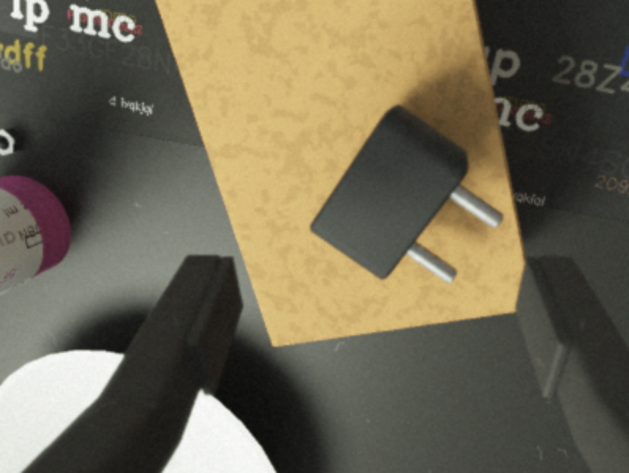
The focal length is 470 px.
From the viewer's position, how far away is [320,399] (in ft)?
0.722

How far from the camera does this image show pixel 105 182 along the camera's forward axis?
0.692ft

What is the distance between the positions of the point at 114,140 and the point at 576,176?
0.589ft

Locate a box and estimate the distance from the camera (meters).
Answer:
(316,83), 0.125 meters

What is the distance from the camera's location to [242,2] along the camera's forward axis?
0.123 m

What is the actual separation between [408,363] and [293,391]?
5.5 centimetres

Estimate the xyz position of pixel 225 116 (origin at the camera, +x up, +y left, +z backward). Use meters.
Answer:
(0.034, 0.025, -0.136)

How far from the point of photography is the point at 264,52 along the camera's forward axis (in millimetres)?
126

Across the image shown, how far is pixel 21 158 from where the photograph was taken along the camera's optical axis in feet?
0.717

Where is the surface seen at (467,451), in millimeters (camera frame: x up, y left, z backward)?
(-92, -67, -208)

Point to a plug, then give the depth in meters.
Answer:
[397, 196], 0.107 meters

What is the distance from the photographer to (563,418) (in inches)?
7.48

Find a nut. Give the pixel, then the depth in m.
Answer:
[3,144], 0.216 m

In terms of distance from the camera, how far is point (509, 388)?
0.630 ft

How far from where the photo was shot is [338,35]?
119 millimetres
